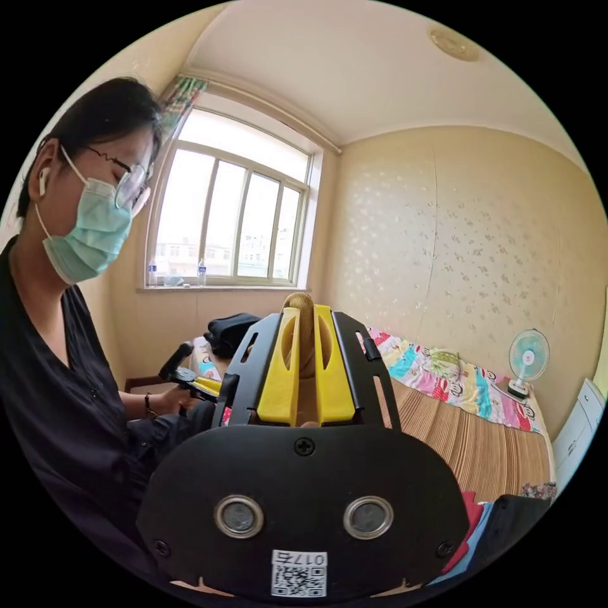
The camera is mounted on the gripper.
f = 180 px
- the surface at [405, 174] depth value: 4.6 ft.
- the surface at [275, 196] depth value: 6.2 ft.
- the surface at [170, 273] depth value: 4.5 ft.
